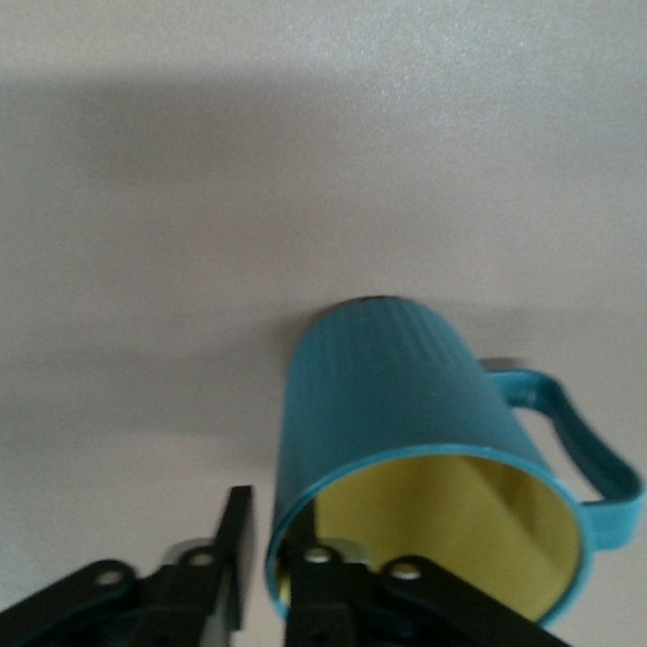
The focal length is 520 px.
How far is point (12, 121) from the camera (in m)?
0.169
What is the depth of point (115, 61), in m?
0.163
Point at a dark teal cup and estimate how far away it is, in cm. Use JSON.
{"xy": [407, 450], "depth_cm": 11.5}
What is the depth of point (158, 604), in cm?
9.6
